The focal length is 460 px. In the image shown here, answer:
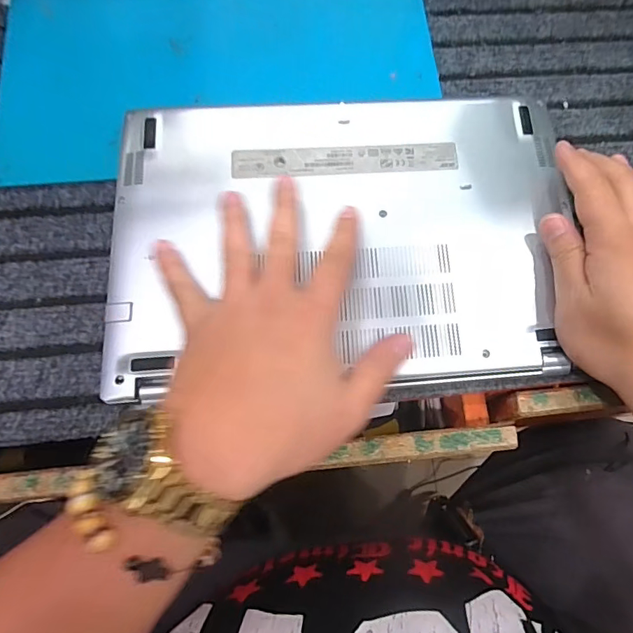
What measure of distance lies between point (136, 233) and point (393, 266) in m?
0.17

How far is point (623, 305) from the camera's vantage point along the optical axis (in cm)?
24.8

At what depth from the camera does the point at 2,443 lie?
1.092 feet

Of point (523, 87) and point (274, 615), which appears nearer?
point (274, 615)

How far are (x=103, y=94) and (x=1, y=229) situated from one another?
0.416 ft

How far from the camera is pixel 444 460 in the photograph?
0.99m

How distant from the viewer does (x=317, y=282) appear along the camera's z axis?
0.921ft

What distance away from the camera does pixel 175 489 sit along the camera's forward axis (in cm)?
21.6

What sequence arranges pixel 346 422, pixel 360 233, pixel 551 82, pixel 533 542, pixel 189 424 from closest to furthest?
pixel 189 424
pixel 346 422
pixel 360 233
pixel 551 82
pixel 533 542

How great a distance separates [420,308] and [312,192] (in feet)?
0.36

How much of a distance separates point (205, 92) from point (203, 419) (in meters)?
0.28

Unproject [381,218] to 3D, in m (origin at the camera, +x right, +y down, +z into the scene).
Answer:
(0.049, -0.069, 0.322)

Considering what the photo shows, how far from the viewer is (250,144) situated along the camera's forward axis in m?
0.35

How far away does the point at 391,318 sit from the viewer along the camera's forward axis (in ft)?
0.99

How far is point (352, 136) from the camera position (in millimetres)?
342

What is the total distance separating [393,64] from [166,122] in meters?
0.19

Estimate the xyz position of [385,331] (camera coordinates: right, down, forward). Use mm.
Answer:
(48, 10, 297)

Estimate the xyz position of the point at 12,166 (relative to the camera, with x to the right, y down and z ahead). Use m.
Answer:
(-0.216, -0.110, 0.382)

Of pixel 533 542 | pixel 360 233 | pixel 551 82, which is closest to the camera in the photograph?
pixel 360 233

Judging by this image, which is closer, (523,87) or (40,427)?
(40,427)

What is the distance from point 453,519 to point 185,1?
21.52 inches

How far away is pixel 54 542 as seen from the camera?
225 millimetres

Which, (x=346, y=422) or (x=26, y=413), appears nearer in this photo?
(x=346, y=422)
